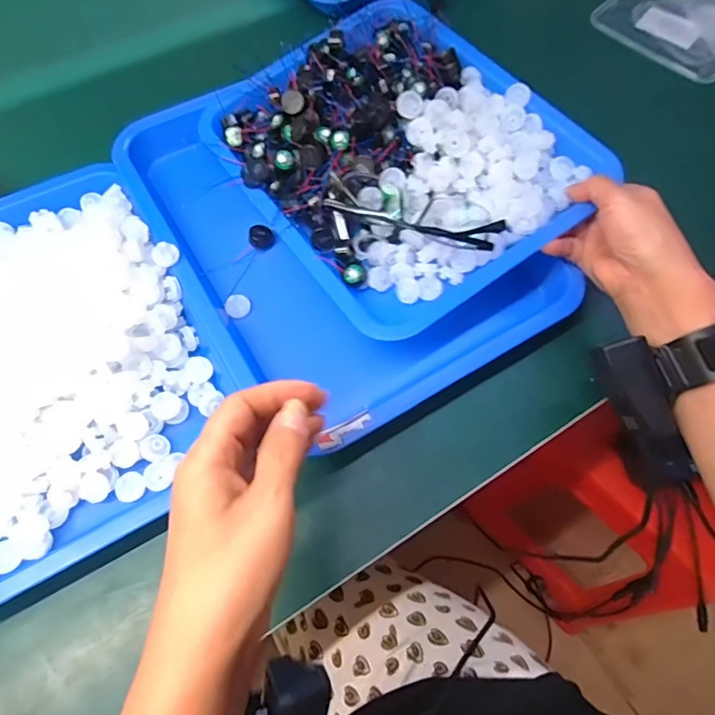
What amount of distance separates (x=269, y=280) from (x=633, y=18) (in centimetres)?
57.2

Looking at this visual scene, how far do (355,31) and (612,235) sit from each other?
1.024 ft

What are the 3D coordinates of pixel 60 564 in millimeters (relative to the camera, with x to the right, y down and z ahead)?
(-202, 141, 339)

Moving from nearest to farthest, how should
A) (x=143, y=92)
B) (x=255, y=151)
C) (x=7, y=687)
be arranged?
(x=7, y=687) < (x=255, y=151) < (x=143, y=92)

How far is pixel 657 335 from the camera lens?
1.182 feet

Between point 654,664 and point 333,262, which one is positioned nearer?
point 333,262

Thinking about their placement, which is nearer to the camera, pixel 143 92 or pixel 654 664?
pixel 143 92

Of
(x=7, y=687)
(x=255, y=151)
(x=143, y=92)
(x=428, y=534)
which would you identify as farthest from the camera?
(x=428, y=534)

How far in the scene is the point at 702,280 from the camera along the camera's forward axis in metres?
0.349

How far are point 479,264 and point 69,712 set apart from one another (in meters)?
0.430

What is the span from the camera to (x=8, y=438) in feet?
1.153

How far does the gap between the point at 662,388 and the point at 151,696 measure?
345mm

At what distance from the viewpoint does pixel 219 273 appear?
0.450m

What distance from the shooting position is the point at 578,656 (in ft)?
3.194

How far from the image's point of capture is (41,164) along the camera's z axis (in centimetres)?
56.6

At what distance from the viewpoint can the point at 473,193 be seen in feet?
1.410

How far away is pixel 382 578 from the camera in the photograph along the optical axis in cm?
52.2

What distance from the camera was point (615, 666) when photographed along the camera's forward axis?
95.1 cm

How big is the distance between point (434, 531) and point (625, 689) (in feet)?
1.533

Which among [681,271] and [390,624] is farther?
[390,624]

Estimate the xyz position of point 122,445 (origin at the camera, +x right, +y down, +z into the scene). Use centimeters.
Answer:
(-17.2, 6.4, 36.5)

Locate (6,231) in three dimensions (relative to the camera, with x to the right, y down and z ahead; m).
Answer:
(-0.312, -0.112, 0.441)

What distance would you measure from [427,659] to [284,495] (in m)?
0.321
